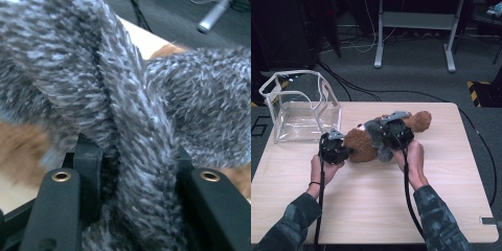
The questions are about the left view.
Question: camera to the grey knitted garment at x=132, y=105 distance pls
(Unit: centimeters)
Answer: 7.0 centimeters.

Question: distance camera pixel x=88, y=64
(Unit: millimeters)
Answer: 73 millimeters.

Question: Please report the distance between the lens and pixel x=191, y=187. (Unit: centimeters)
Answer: 6.9 centimeters.

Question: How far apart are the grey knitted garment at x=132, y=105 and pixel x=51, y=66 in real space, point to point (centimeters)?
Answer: 2.8 centimeters.

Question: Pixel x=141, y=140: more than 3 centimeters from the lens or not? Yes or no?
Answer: Yes.

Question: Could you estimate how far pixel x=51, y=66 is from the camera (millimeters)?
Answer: 69 millimeters.

